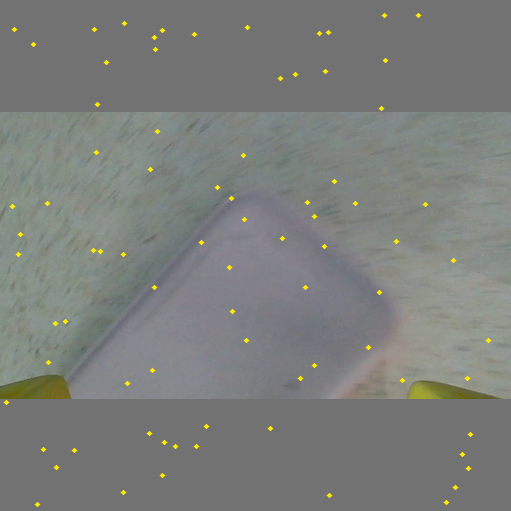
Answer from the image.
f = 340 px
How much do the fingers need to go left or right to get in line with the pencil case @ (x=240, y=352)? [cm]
right 0.2

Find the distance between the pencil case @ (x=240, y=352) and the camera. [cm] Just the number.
16.6

